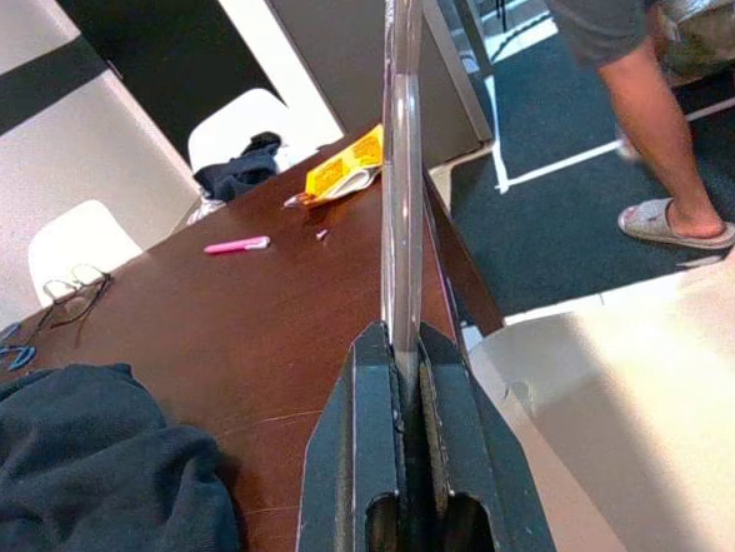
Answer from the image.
1. Report the depth value at point (361, 208). Tell me briefly.
It's 53.4 centimetres away.
2. What's the depth of point (660, 134) in this frame? Tell me briefly.
Around 106.6 centimetres.
3. How far is point (289, 397) from me, looking through this camera? Tell me briefly.
Roughly 35.9 centimetres.
4. hey which is further back, point (274, 158) or point (210, 307)
Tell me briefly.
The farther one is point (274, 158).
5. Compute the depth of point (73, 276) in camera coordinates. Tell me briefly.
It's roughly 101.0 centimetres from the lens.
6. Camera-to-point (731, 3) range? Tell me briefly.
Estimated at 115.8 centimetres.
7. What distance is there between point (289, 397) and point (731, 3)? Tell me briefly.
Approximately 138.2 centimetres.
